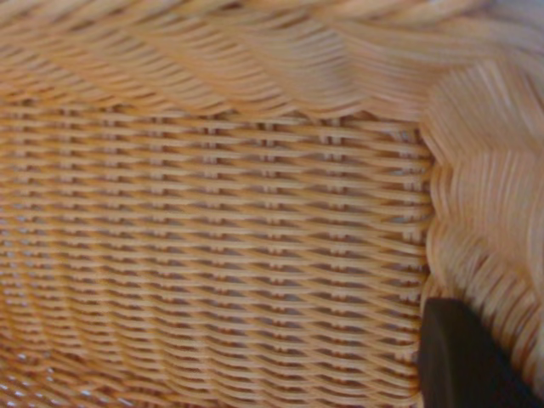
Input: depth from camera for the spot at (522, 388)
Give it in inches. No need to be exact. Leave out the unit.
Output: 3
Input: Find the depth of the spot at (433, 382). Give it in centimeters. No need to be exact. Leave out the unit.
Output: 11
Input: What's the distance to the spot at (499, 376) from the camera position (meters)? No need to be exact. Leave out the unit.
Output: 0.09
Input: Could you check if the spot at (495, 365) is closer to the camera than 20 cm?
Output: yes
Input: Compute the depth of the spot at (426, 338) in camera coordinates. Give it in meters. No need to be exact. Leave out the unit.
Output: 0.12
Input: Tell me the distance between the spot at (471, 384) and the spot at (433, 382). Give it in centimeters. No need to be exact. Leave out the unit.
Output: 3
